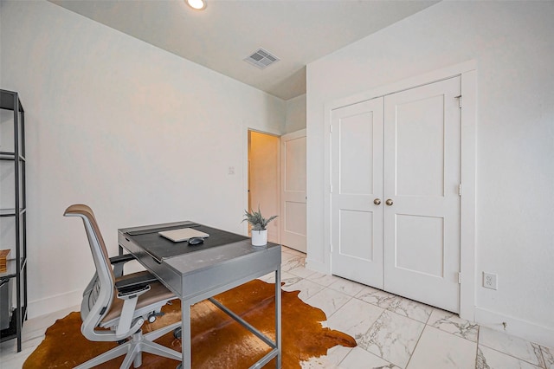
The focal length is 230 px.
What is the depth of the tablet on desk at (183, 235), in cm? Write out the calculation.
Opposite edges: (158, 232), (209, 235)
Physical size ≈ 37.8 cm
Apparent size = √((209 - 158)² + (235 - 232)²) = 51 px
Depth = focal length · physical size / apparent size = 230 · 37.8 / 51 = 170.5 cm
